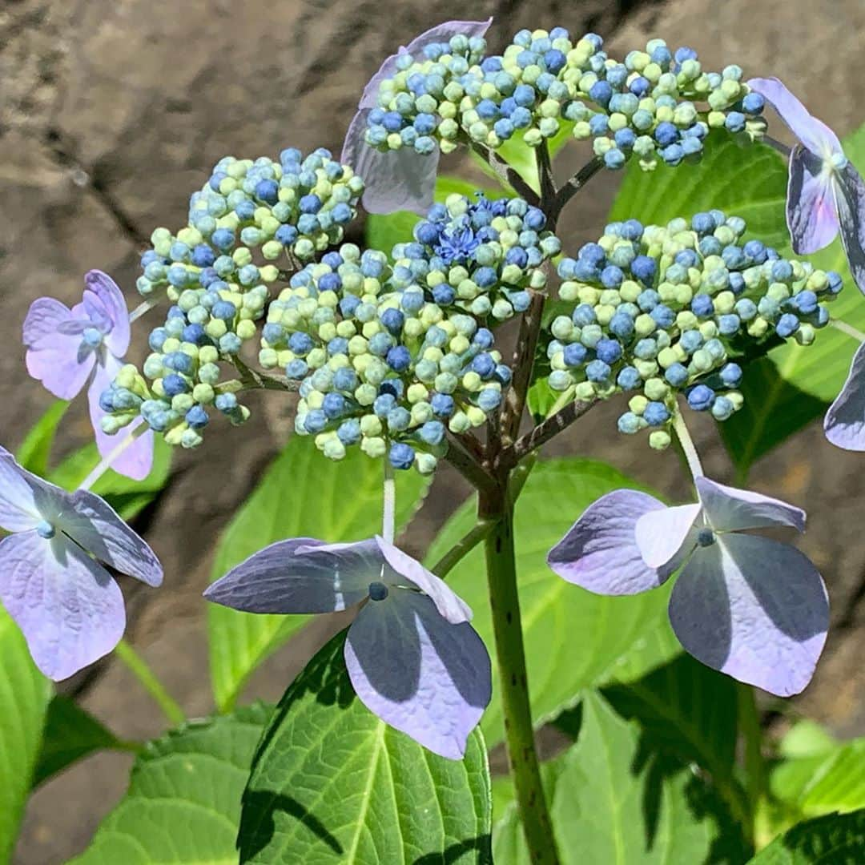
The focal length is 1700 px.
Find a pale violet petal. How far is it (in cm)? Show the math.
Location: (299, 577)
Endpoints: (204, 593), (382, 565)
Span in pixels = sqrt((382 - 204)^2 + (593 - 565)^2) = 180 px
Actual span: about 1.8 cm
Depth = focal length * actual span / span in pixels = 1700 * 1.8 / 180 = 17.0 cm
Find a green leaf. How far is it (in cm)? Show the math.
Location: (556, 605)
Endpoints: (533, 469), (590, 685)
Span in pixels = sqrt((590 - 533)^2 + (685 - 469)^2) = 223 px
Actual span: about 3.3 cm
Depth = focal length * actual span / span in pixels = 1700 * 3.3 / 223 = 25.2 cm
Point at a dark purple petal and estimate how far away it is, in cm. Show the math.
Location: (420, 671)
Endpoints: (368, 604), (468, 734)
Span in pixels = sqrt((468 - 368)^2 + (734 - 604)^2) = 164 px
Actual span: about 1.7 cm
Depth = focal length * actual span / span in pixels = 1700 * 1.7 / 164 = 17.6 cm
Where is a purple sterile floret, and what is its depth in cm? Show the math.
Location: (386, 630)
Endpoints: (267, 548), (484, 706)
Span in pixels = sqrt((484 - 267)^2 + (706 - 548)^2) = 268 px
Actual span: about 2.8 cm
Depth = focal length * actual span / span in pixels = 1700 * 2.8 / 268 = 17.8 cm
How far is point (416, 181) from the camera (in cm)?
21.1
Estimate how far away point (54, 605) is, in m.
0.189
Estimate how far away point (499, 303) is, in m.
0.175
